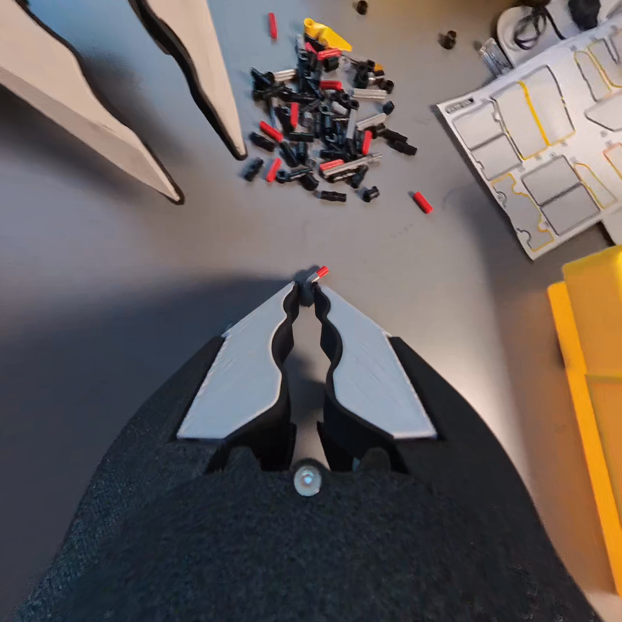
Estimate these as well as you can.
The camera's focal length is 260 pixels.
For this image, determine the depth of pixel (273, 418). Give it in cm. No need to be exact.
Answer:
Looks like 7 cm.
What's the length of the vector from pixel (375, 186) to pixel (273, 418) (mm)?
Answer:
154 mm
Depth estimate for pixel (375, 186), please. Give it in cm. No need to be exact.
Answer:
About 17 cm.
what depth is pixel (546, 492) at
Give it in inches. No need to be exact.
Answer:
Pixel (546, 492) sits about 6 in away.
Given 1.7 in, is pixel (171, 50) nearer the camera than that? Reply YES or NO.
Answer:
NO
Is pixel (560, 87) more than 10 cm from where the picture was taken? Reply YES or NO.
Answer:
YES
